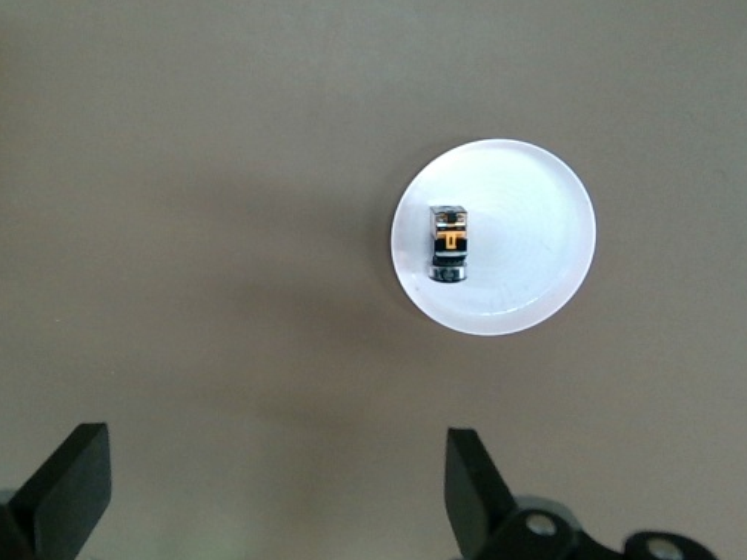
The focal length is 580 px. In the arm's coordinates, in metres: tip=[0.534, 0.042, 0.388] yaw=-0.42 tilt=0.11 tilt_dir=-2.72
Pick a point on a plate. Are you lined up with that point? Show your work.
Plate: at (540, 203)
Where the gripper would land: (334, 216)
Gap right in the image ≈ 0.189 m
Gap up in the image ≈ 0.014 m
Image right, in the arm's axes = (cos(yaw), sin(yaw)) = (cos(-0.42), sin(-0.42)) = (0.913, -0.408)
Image up, in the arm's axes = (-sin(yaw), cos(yaw)) = (0.408, 0.913)
Move = gap right * image right + gap up * image up = 0.189 * (0.913, -0.408) + 0.014 * (0.408, 0.913) = (0.178, -0.064) m
Target = tip + move = (0.534, 0.042) + (0.178, -0.064) = (0.712, -0.022) m
Length of the move = sqrt(0.178^2 + (-0.064)^2) = 0.189 m
Lined up (within 0.02 m)? 0.189 >= 0.02, so no
